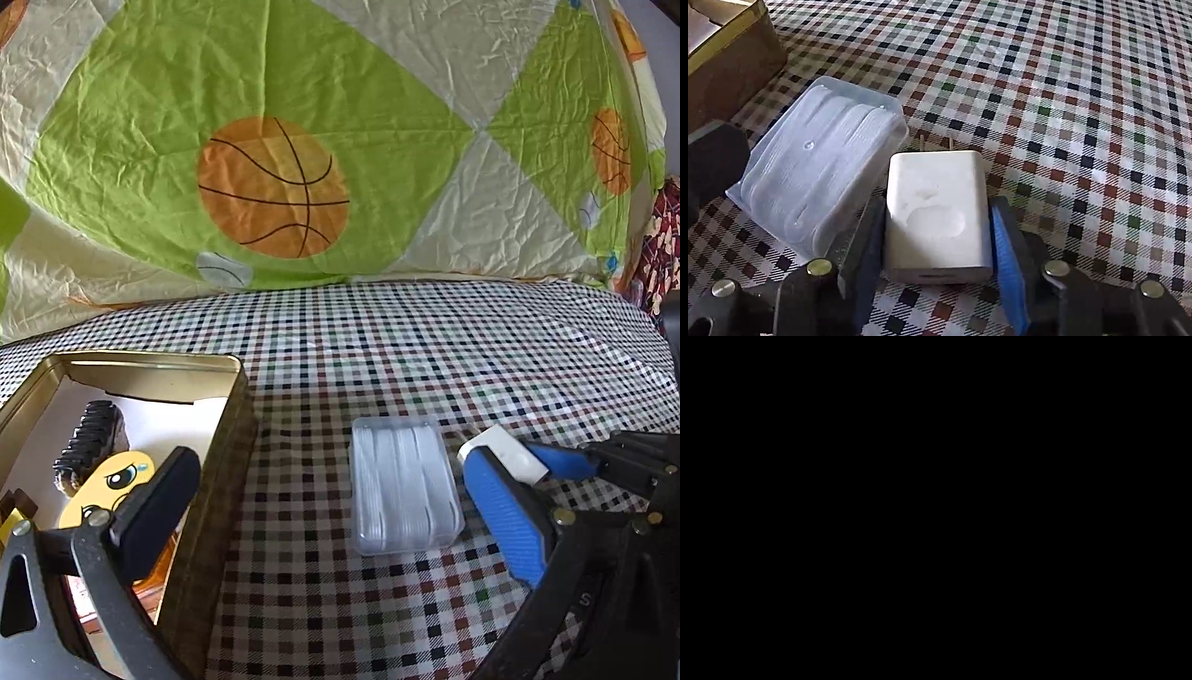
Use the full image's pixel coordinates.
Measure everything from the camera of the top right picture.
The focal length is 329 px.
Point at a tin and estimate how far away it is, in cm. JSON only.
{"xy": [730, 62], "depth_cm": 16.8}
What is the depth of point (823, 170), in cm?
12.9
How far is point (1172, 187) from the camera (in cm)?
12.9
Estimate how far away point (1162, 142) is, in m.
0.147
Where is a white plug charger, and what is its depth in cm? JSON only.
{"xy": [936, 216], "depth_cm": 10.5}
